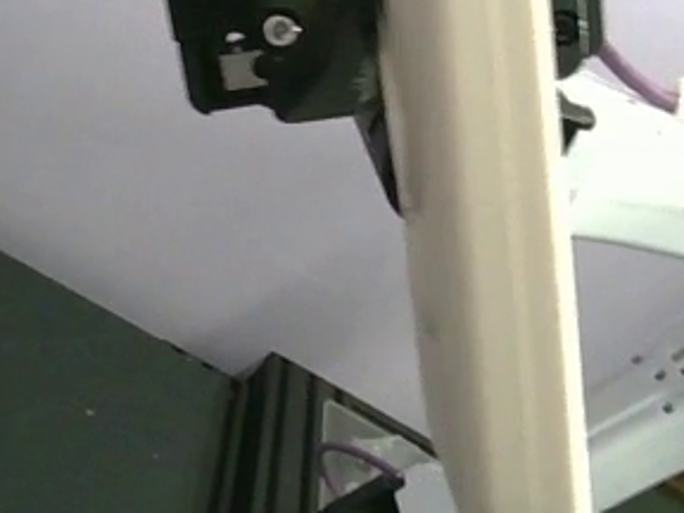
Where along the depth axis is the surface at <661, 124>, counting from the camera in m? Just the number. 0.365
Could you estimate how far the surface at <81, 400> is from the camera in m? Just the number. 0.657
Distance of the surface at <597, 210> from the lens in m? Just the number. 0.367
The surface at <22, 483> is less than 0.24 metres from camera, true? Nope.
Where along the depth axis is the surface at <67, 210>, counting from the camera in m? Just the number. 0.757
What's the straight distance from the surface at <81, 400> over to the surface at <219, 492> in m? Just the number. 0.121
Could you estimate how far the surface at <288, 499> is from the camera in m? Just the number. 0.706
